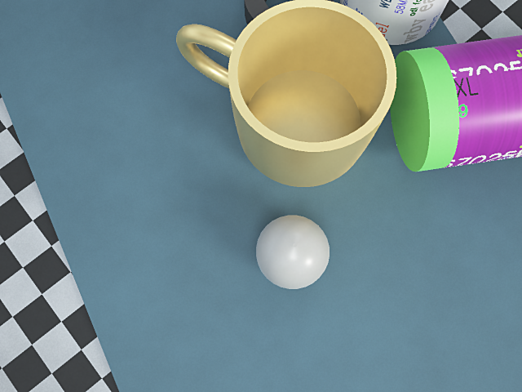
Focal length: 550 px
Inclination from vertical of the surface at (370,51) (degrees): 0°
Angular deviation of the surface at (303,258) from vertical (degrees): 67°
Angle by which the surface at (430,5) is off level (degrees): 90°
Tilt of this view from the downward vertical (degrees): 15°
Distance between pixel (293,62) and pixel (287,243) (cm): 11.9 cm
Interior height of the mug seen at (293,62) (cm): 6.4 cm
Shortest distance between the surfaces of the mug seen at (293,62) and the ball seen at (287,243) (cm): 2.1 cm
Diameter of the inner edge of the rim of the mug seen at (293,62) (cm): 7.4 cm
